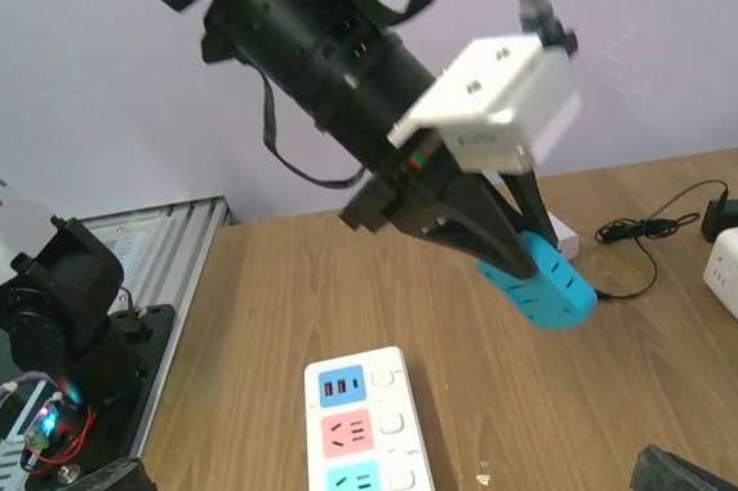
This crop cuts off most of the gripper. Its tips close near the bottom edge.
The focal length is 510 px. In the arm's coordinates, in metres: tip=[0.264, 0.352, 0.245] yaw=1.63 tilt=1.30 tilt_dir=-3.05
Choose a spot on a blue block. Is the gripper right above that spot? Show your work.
Blue block: pixel (556, 299)
Spot straight below the gripper: below the picture
Error right in the picture ≈ 0.080 m
Error up in the picture ≈ 0.168 m
Picture right, in the arm's axes = (cos(yaw), sin(yaw)) = (cos(1.63), sin(1.63)) = (-0.059, 0.998)
Picture up, in the arm's axes = (-sin(yaw), cos(yaw)) = (-0.998, -0.059)
Move = error right · picture right + error up · picture up = 0.080 · (-0.059, 0.998) + 0.168 · (-0.998, -0.059) = (-0.172, 0.070) m
Target = tip + move = (0.264, 0.352) + (-0.172, 0.070) = (0.092, 0.422) m
Distance to move = √((-0.172)² + 0.070²) = 0.186 m
Lined up (within 0.02 m)? 0.186 ≥ 0.02, so no
